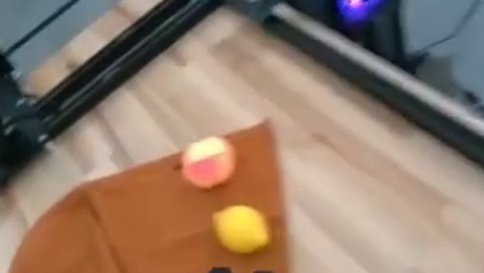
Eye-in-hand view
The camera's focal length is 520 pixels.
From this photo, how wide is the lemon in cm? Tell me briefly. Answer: Something like 4.4 centimeters.
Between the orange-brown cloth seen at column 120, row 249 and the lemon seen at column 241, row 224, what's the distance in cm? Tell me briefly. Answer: I'd say 14.9 centimeters.
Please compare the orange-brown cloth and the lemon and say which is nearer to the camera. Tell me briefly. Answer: The lemon, by the look of it.
